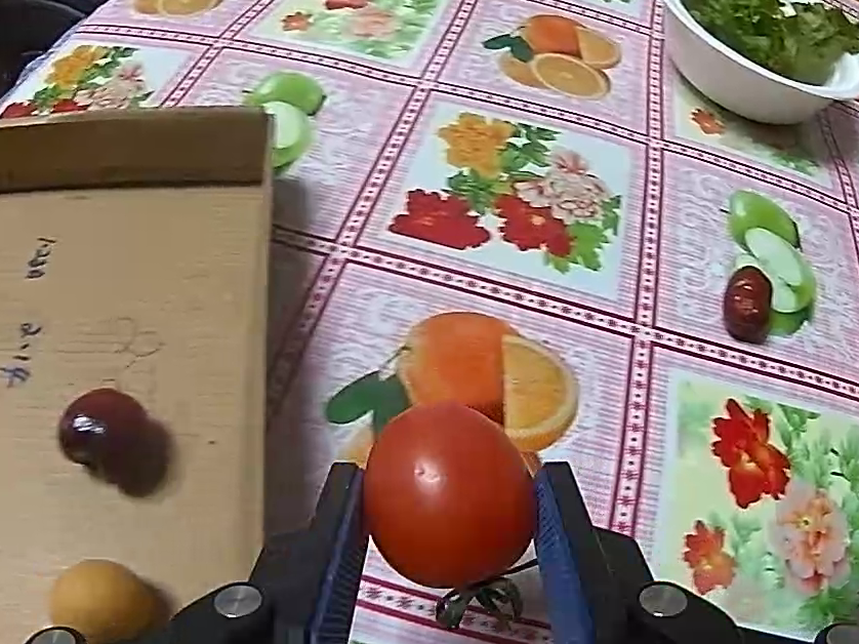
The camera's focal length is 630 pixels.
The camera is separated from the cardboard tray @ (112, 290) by 21.5 centimeters.
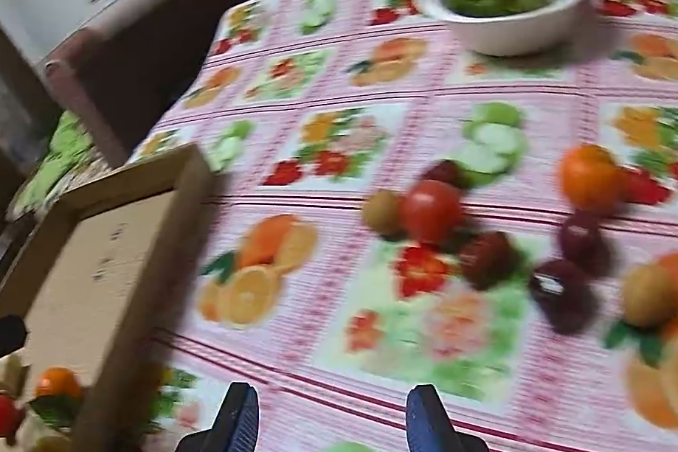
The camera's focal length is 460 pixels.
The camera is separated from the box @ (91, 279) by 34.9 centimeters.
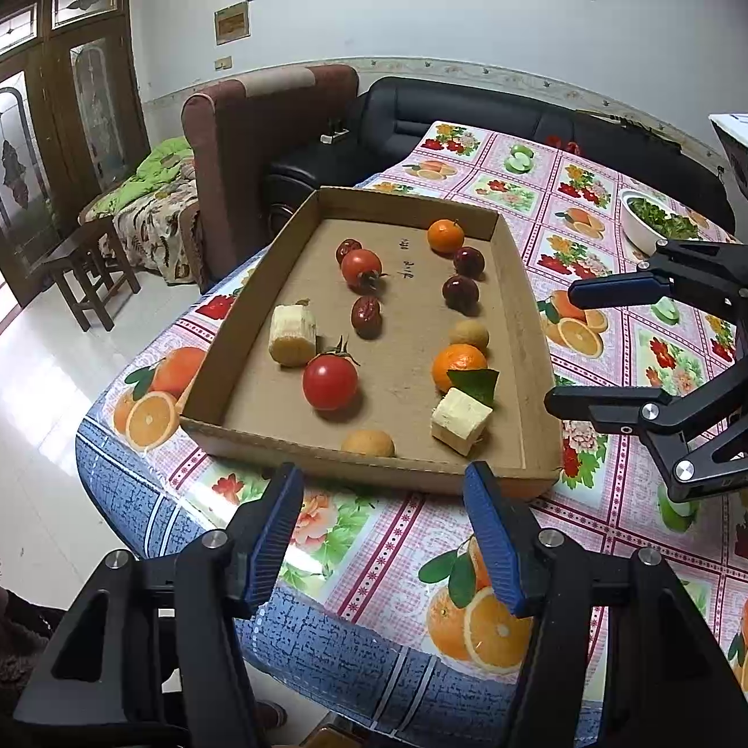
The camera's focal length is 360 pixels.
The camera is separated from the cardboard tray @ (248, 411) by 21.1 centimeters.
